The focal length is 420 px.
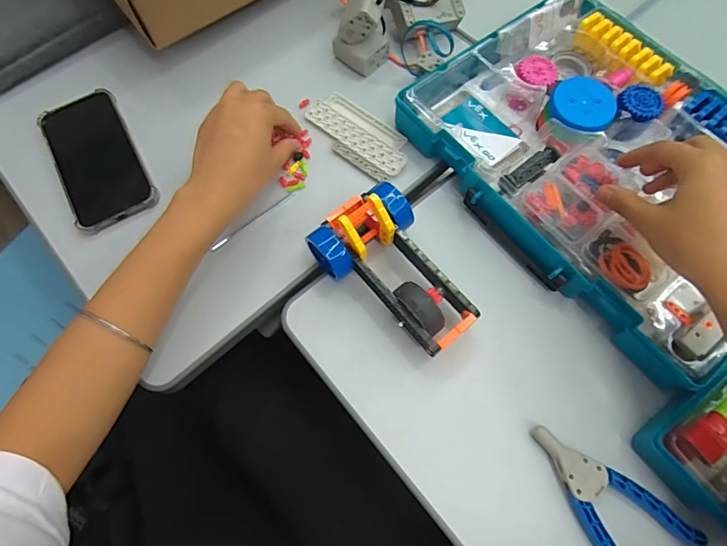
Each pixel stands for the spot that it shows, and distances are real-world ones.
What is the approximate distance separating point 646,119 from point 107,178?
535 mm

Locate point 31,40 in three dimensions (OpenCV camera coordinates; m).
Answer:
(-0.372, -0.260, 0.476)

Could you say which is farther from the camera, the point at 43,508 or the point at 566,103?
the point at 566,103

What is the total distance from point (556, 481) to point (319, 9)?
555 millimetres

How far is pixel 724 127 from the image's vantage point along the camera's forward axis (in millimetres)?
402

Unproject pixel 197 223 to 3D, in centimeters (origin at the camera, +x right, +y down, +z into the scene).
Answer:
(-13.5, -4.0, 34.7)

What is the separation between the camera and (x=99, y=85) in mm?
486

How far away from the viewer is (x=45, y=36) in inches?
18.95

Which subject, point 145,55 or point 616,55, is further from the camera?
point 145,55

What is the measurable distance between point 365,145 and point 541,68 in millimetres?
193

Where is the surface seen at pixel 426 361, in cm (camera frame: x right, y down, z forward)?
(5.4, 7.7, 36.8)

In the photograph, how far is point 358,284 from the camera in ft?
1.283

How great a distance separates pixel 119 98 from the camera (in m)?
0.478

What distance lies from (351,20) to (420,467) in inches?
17.08

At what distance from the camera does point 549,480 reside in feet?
1.081

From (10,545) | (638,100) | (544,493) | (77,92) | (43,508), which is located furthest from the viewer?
(77,92)

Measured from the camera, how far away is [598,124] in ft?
1.317

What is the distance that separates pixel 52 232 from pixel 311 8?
1.263ft

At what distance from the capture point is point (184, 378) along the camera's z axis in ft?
1.227

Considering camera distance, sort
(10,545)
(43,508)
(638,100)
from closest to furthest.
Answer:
(10,545)
(43,508)
(638,100)

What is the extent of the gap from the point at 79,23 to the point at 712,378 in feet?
2.357

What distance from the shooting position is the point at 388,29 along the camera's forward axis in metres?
0.497

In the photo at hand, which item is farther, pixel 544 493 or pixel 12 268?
pixel 12 268
